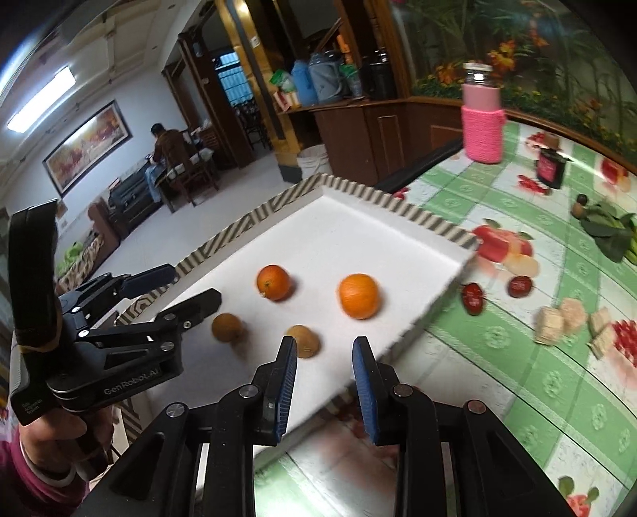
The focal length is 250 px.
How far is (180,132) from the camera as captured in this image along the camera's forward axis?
2203mm

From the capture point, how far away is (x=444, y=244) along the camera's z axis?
20.7cm

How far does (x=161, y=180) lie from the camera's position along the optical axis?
2.61m

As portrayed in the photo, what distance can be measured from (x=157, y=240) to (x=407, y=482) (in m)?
3.20

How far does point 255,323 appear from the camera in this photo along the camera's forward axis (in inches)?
8.46

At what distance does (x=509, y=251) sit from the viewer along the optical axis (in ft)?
0.67

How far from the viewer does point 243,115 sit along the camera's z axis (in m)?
3.32

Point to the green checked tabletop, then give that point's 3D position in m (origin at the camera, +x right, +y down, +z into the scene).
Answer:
(498, 382), at (0.129, 0.072, 0.133)

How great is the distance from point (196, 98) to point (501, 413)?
5.06 metres

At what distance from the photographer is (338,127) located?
1.30 m

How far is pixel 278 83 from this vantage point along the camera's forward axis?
1.34 meters

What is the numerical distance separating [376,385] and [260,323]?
15.2 centimetres

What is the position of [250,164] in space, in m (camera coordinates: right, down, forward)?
(-1.055, -1.796, 3.291)

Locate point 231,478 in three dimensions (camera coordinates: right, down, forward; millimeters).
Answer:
(-21, 47, 42)

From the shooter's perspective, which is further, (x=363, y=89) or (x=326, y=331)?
(x=363, y=89)

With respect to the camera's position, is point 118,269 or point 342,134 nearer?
point 342,134

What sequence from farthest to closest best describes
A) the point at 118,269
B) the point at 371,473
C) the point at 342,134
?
the point at 118,269 > the point at 342,134 > the point at 371,473

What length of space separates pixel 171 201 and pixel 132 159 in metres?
1.63
